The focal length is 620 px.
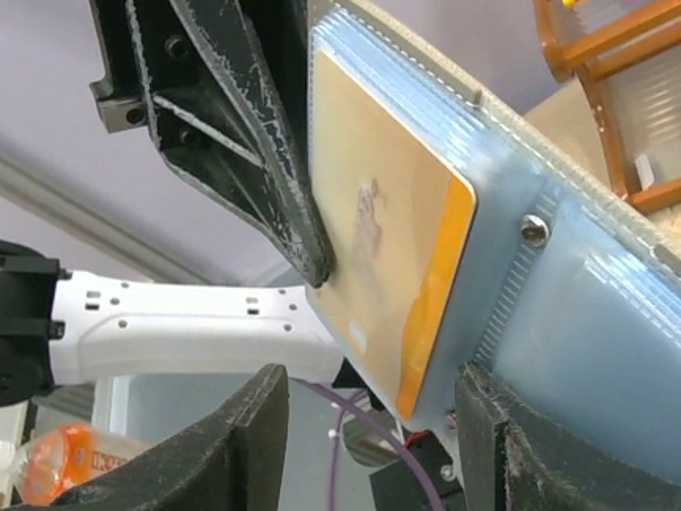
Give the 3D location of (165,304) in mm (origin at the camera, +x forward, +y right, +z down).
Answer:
(424, -118, 33)

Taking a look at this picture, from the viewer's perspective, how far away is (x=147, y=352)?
0.42 meters

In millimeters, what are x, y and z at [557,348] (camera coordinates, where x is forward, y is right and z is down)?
(115, 41, 18)

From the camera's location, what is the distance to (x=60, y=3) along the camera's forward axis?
570 mm

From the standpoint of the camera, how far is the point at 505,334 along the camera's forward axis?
126 millimetres

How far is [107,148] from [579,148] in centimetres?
48.3

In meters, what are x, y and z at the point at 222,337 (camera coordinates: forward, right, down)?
(0.427, -0.081, 0.057)

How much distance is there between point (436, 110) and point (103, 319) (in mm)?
339

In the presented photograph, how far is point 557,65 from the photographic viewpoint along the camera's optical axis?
43.7cm

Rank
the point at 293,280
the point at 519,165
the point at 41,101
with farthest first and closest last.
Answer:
1. the point at 293,280
2. the point at 41,101
3. the point at 519,165

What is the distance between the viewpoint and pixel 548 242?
11.0 centimetres

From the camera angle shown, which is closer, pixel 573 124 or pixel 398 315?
pixel 398 315

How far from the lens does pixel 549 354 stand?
117mm

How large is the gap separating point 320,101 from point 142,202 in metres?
0.62

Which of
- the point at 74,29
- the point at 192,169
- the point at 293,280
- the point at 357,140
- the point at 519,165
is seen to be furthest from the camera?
the point at 293,280

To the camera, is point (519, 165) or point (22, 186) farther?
point (22, 186)

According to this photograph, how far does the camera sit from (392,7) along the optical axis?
613 mm

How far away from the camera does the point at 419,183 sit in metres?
0.12

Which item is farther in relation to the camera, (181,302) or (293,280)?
(293,280)

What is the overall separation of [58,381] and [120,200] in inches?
14.10

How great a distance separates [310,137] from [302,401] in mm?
540

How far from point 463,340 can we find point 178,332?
12.39 inches

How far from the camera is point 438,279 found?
13.0 centimetres
